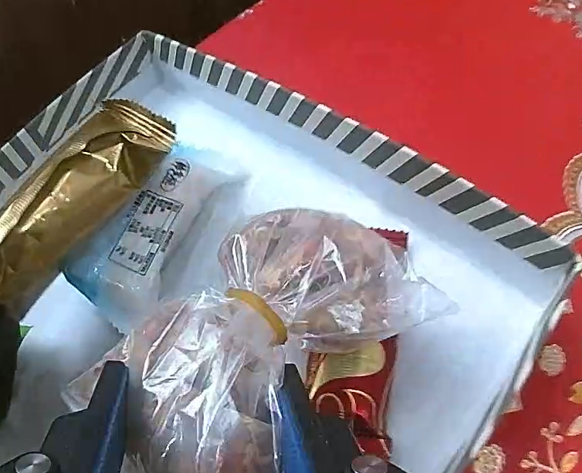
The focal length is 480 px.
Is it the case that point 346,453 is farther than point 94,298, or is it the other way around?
point 94,298

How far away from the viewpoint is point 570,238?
181 mm

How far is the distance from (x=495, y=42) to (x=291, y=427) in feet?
0.833

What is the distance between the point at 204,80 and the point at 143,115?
6.5 centimetres

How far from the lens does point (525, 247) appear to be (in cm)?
15.0

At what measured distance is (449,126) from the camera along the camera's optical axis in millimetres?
219

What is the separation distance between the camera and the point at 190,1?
1.665ft

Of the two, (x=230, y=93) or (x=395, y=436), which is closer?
(x=395, y=436)

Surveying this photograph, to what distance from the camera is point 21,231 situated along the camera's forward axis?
0.455ft

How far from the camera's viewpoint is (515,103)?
223 millimetres

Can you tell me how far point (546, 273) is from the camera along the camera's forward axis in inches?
5.85

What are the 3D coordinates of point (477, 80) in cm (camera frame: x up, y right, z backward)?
(8.3, 10.3, -23.4)

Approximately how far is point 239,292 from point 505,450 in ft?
0.354

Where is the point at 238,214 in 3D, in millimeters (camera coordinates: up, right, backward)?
(9, -22, -198)

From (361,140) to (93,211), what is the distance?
10.0cm

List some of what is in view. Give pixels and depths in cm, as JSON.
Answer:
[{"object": "red floral cloth", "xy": [512, 39], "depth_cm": 25.1}, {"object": "gold packet", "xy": [42, 217], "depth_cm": 14.3}, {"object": "box", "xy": [358, 140], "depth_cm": 17.6}, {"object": "white-blue packet", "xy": [157, 231], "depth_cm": 17.3}]

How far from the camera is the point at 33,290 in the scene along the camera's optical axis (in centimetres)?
14.9

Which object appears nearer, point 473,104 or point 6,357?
point 6,357
